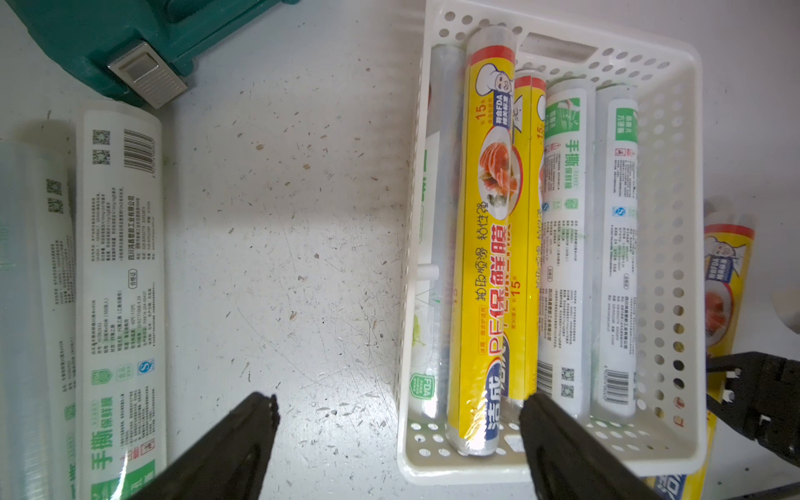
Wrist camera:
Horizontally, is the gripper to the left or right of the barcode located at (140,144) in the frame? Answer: right
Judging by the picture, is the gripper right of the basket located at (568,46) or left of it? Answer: left
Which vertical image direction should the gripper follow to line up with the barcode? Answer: up
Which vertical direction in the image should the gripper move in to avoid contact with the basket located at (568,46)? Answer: down
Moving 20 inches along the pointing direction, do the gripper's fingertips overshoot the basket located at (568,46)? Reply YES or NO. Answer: YES
